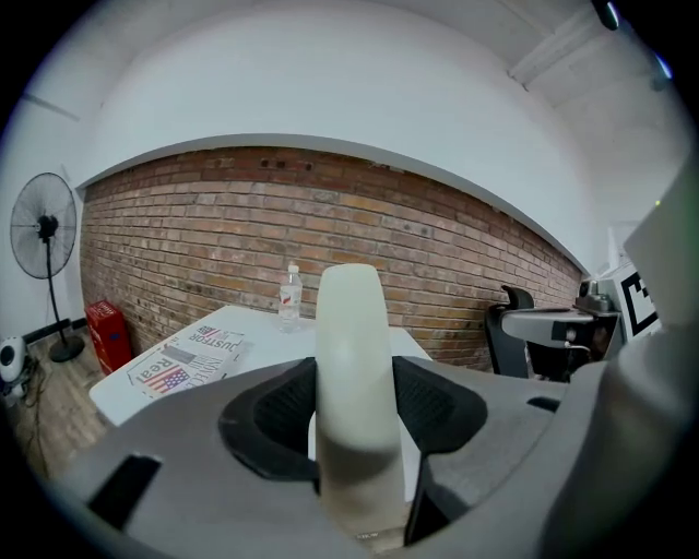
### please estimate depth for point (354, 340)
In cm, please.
around 9.0cm

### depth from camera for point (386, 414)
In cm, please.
around 7.3cm

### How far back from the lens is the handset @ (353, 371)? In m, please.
around 0.081m

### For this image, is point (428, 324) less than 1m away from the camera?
yes

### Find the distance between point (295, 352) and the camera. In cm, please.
around 43.7cm

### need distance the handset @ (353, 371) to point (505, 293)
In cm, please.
around 118.2cm

